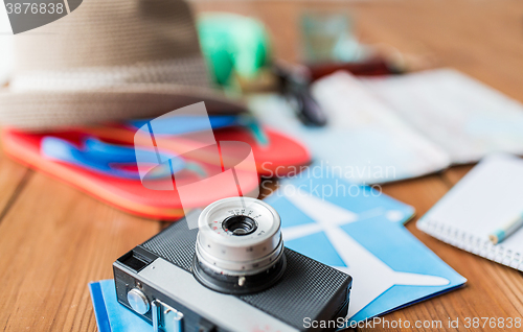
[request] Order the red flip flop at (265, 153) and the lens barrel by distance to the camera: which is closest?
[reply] The lens barrel
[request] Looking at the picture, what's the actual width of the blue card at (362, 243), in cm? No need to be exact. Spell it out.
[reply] Eight centimetres
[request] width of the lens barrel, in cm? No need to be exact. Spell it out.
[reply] Five centimetres
